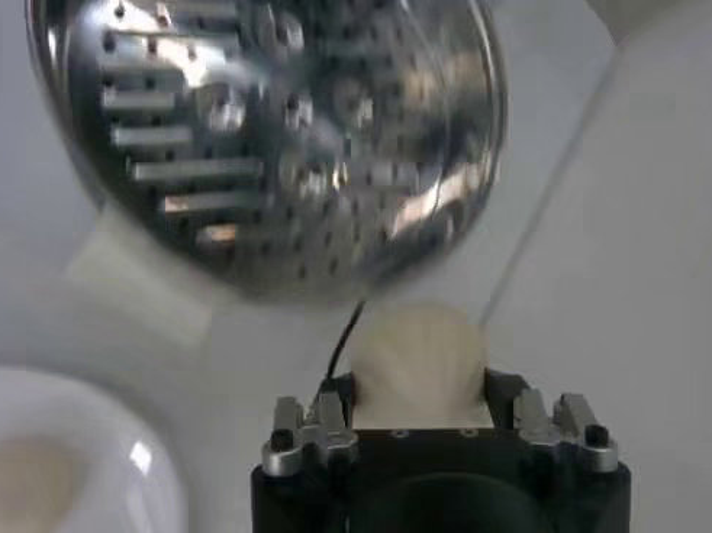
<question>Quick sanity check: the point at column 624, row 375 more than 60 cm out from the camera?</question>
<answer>yep</answer>
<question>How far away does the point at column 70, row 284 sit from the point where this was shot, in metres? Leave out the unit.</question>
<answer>0.438</answer>
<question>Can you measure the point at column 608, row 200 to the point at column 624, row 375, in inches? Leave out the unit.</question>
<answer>11.1</answer>
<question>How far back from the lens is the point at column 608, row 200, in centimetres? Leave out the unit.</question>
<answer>65.1</answer>
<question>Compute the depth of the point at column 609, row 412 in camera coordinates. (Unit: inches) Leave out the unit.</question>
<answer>27.5</answer>
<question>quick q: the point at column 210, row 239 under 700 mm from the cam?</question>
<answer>yep</answer>
